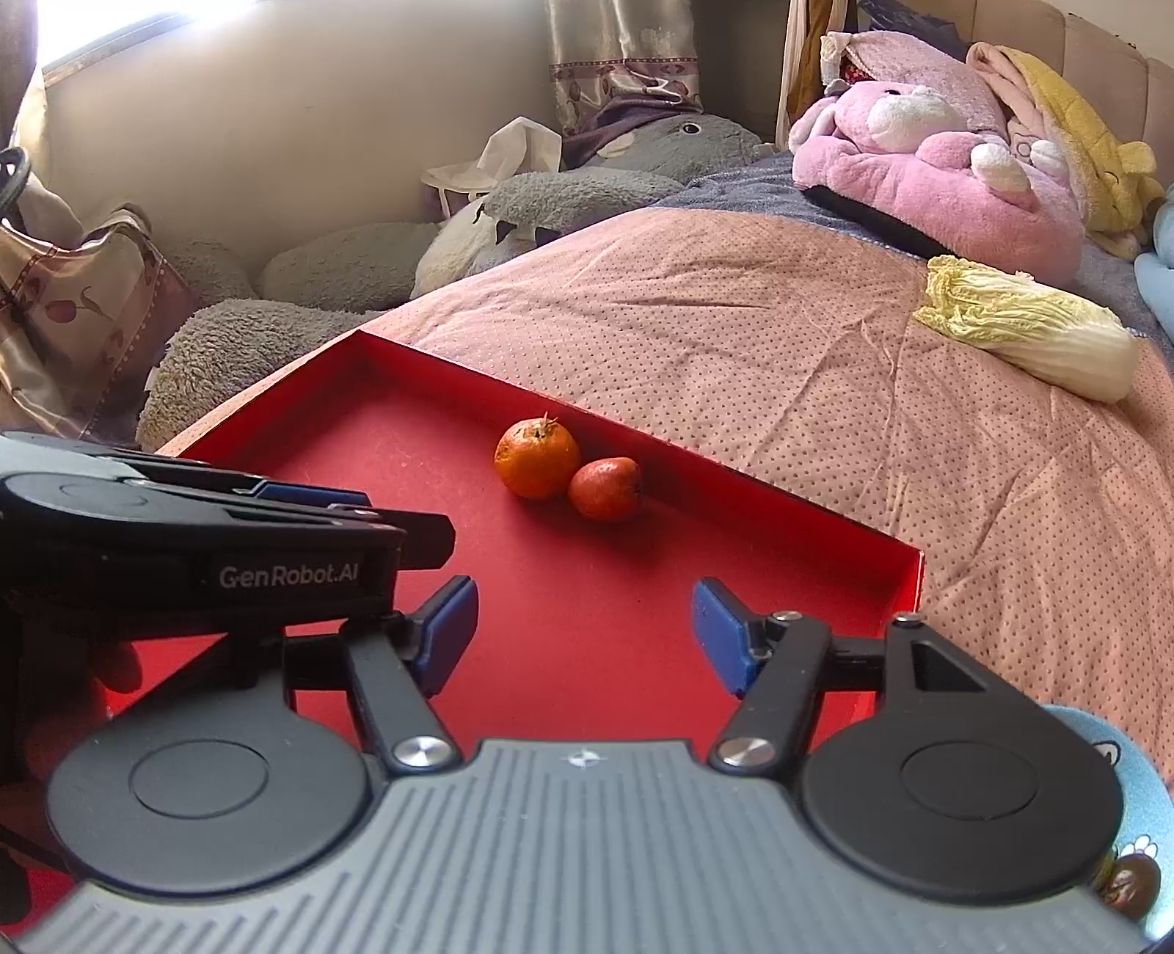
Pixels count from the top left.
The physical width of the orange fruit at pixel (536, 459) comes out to 0.036 m.
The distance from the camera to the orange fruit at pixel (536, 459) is 0.242 m.
